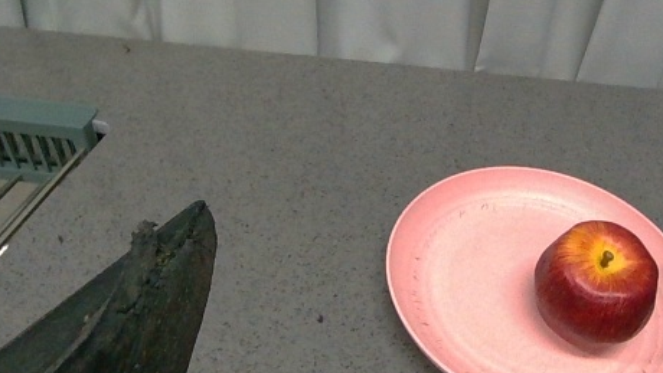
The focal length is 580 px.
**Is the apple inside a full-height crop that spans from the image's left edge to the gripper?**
no

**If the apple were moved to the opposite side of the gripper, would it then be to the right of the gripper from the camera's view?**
no

